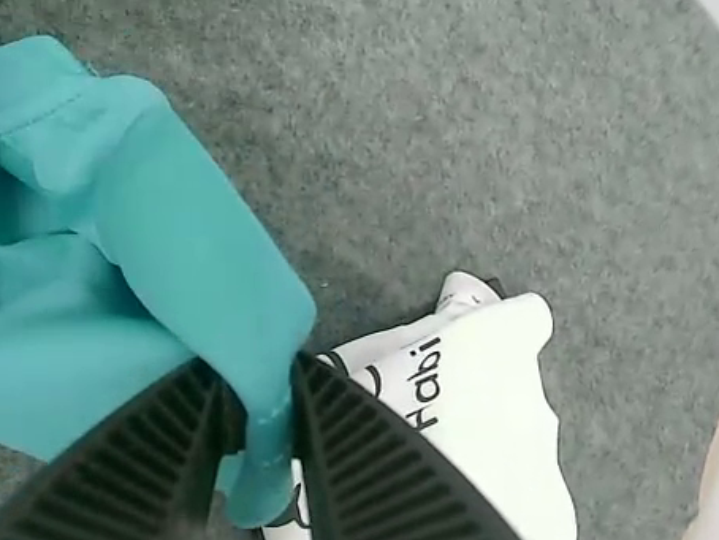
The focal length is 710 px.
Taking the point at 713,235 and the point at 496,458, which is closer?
the point at 496,458

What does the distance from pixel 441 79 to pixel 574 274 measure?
0.473 feet

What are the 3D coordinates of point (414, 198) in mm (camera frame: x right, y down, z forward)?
(28, -37, 372)

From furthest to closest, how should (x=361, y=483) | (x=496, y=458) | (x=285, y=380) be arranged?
(x=496, y=458)
(x=285, y=380)
(x=361, y=483)

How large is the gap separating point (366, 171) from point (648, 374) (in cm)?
24.2

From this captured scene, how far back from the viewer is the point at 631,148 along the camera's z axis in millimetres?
454

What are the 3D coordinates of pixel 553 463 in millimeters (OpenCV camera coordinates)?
(99, 98, 378)

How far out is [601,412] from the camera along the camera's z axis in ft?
1.469

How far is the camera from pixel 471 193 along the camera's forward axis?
0.392 m

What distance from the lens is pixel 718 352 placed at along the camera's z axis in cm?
50.6

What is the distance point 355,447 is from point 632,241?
394 millimetres

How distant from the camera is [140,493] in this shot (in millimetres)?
94

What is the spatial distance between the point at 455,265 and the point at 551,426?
0.095 m

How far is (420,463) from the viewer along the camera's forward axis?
0.101 meters

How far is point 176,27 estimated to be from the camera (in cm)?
30.3

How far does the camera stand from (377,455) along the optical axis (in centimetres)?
10.3

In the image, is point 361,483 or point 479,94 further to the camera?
point 479,94
